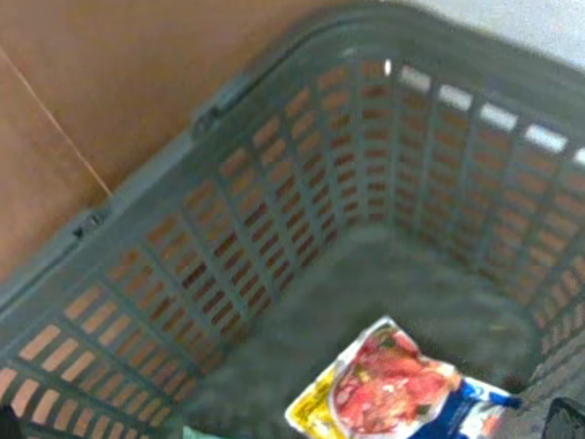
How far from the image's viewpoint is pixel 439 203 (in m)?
0.489

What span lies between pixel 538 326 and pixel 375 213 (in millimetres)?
191

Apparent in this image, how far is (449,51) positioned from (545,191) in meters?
0.123

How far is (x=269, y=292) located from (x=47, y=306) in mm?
235

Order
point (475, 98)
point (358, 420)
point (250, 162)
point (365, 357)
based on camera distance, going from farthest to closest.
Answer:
point (365, 357) → point (358, 420) → point (250, 162) → point (475, 98)

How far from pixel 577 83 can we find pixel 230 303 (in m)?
0.320

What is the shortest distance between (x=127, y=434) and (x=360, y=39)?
0.379m

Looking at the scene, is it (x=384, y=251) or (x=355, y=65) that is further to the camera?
(x=384, y=251)

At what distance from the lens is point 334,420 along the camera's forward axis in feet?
1.506

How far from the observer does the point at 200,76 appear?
501 mm

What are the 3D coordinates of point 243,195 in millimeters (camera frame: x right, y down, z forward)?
(-39, -19, 422)

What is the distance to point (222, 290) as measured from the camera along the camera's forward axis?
459 mm

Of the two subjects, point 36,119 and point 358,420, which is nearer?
point 36,119

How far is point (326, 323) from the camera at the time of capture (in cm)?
52.7

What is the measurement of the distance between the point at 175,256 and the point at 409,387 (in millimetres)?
234

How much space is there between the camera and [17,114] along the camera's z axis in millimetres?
389

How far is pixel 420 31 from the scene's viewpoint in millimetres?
388

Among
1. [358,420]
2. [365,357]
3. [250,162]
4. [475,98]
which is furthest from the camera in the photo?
[365,357]

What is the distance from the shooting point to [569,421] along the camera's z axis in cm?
8.6

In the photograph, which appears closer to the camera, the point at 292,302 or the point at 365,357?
the point at 365,357

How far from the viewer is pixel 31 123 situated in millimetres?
400

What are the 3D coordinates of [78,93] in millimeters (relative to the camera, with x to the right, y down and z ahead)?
(-169, -99, 418)

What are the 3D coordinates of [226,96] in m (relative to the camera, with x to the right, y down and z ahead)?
(-0.047, -0.087, 0.378)
